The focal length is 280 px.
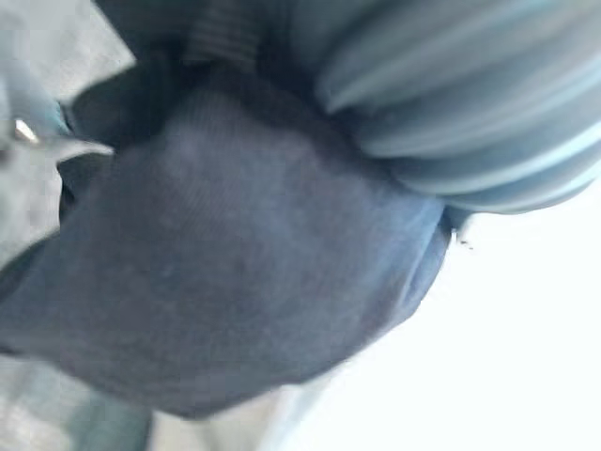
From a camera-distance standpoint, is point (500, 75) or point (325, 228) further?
point (325, 228)

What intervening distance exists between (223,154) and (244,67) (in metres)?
0.021

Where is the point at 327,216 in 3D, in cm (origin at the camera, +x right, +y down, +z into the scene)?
(0.5, -0.5, 7.2)

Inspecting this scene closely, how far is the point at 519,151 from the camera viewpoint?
2.39 inches

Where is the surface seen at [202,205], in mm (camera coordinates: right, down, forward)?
(-24, -7, 65)

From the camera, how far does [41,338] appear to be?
78mm

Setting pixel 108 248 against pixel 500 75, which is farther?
pixel 108 248

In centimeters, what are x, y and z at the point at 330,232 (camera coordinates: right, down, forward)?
(0.6, 0.0, 7.3)

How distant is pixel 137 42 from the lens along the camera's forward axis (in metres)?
0.064

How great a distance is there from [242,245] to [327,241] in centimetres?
2.1

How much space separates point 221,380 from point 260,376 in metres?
0.012

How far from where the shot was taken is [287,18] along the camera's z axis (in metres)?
0.055

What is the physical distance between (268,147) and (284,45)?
0.021 metres

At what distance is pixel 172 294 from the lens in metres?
0.072

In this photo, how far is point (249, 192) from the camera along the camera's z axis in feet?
0.220

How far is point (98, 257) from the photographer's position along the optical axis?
0.071 meters

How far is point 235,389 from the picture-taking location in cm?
8.8

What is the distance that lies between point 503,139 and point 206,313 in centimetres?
8.0

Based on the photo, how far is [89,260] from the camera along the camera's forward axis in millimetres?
71
